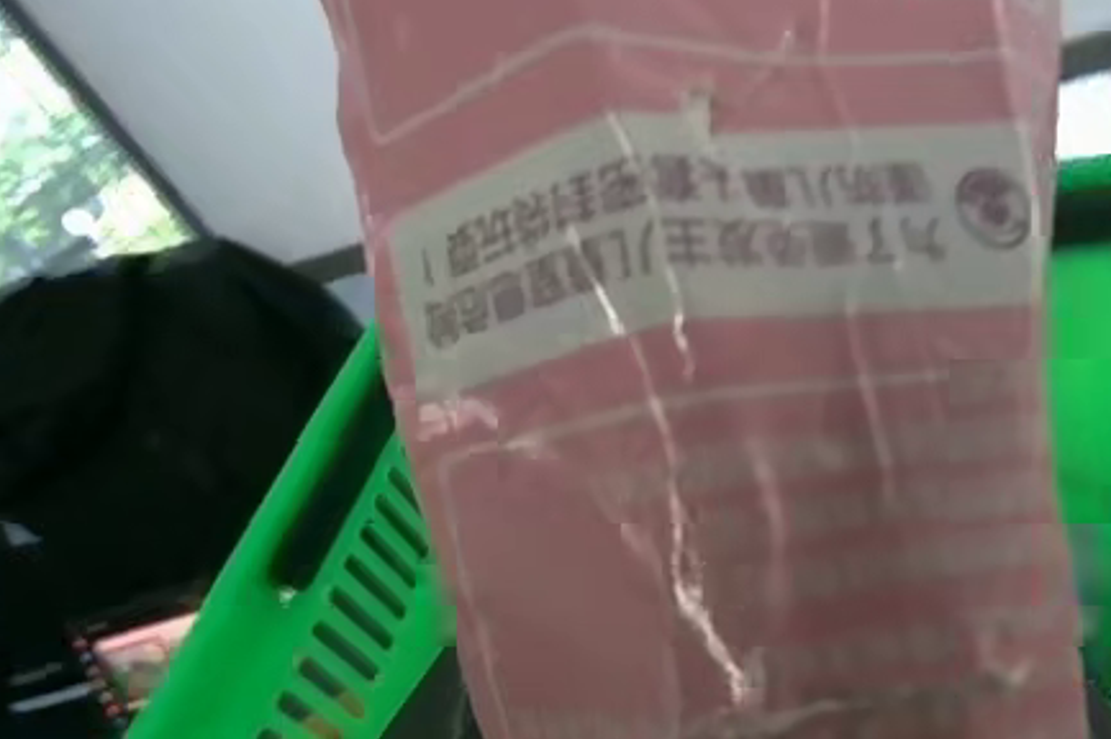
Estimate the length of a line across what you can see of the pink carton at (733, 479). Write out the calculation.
Actual span ~ 4.0 cm
Edges: (424, 496), (1049, 463)
Span in pixels = sqrt((1049 - 424)**2 + (496 - 463)**2) = 626 px
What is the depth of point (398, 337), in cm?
6.6
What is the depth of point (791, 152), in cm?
5.9
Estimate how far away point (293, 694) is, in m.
0.33
